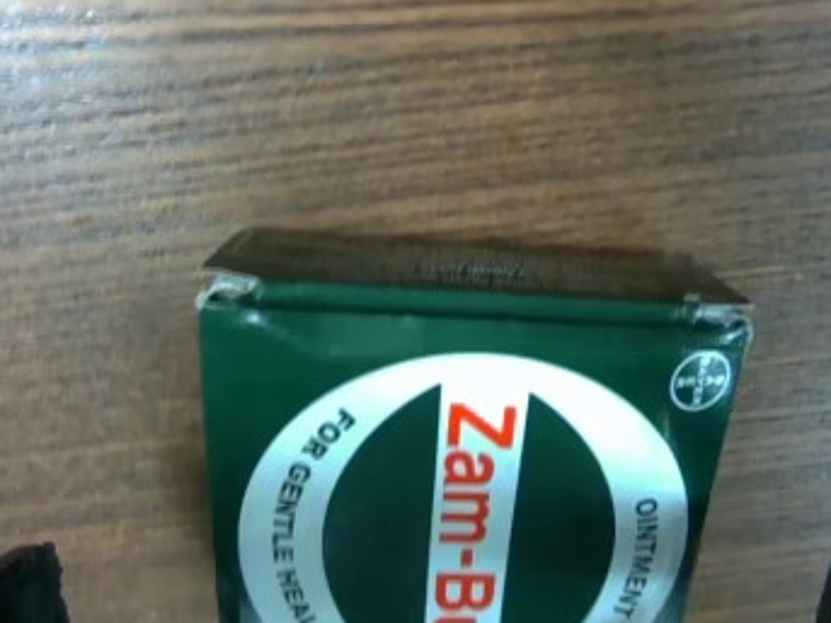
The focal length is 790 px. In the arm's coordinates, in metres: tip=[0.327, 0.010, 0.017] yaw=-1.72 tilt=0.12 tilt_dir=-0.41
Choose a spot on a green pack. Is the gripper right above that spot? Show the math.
Green pack: at (471, 393)
Where the gripper would land: (439, 571)
Error right in the image ≈ 0.003 m
Error up in the image ≈ 0.025 m
Image right, in the arm's axes = (cos(yaw), sin(yaw)) = (cos(-1.72), sin(-1.72)) = (-0.149, -0.989)
Image up, in the arm's axes = (-sin(yaw), cos(yaw)) = (0.989, -0.149)
Move = error right * image right + error up * image up = 0.003 * (-0.149, -0.989) + 0.025 * (0.989, -0.149) = (0.024, -0.007) m
Target = tip + move = (0.327, 0.010) + (0.024, -0.007) = (0.351, 0.003) m
Distance to move = sqrt(0.024^2 + (-0.007)^2) = 0.025 m
Lined up (within 0.02 m)? 0.025 >= 0.02, so no
